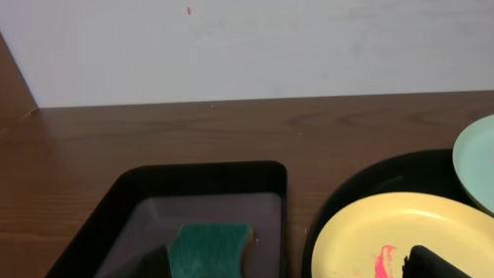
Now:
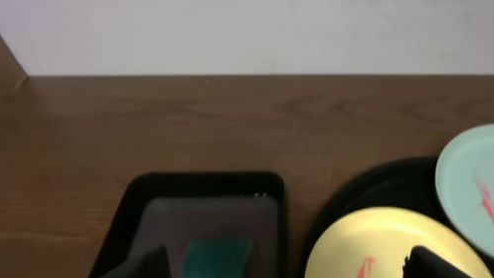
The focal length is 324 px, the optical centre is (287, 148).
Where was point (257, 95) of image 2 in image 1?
[261, 113]
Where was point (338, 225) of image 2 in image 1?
[347, 212]
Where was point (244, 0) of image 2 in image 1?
[248, 23]
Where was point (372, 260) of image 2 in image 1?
[391, 248]
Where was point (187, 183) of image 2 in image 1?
[183, 178]
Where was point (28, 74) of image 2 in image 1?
[39, 106]
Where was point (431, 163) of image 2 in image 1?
[447, 154]
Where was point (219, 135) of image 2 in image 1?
[221, 145]
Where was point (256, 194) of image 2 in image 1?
[257, 192]
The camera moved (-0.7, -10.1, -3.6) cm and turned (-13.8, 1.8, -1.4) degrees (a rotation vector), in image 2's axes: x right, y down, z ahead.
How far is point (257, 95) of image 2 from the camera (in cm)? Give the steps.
Same point in image 1: (261, 113)
Lens distortion: small
Corrected for the turn = (261, 113) rotated by (13.8, -1.8, 1.4) degrees = (251, 29)
Parallax in y = 29 - 95 = -66 px
Pixels from centre = 29 - 148 = -119 px
Depth = (focal length * move down - pixels from centre * move ahead) / parallax = (324 * (-10.1) - (-119) * (-3.6)) / (-66) = (-3272.4 - 428.4) / (-66) = -3700.8 / (-66) = 56.1 cm
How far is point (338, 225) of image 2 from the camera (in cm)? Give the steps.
Same point in image 1: (347, 212)
Lens distortion: small
Corrected for the turn = (347, 212) rotated by (13.8, -1.8, 1.4) degrees = (335, 134)
Parallax in y = 134 - 225 = -91 px
Pixels from centre = 134 - 148 = -14 px
Depth = (focal length * move down - pixels from centre * move ahead) / parallax = (324 * (-10.1) - (-14) * (-3.6)) / (-91) = (-3272.4 - 50.4) / (-91) = -3322.8 / (-91) = 36.5 cm
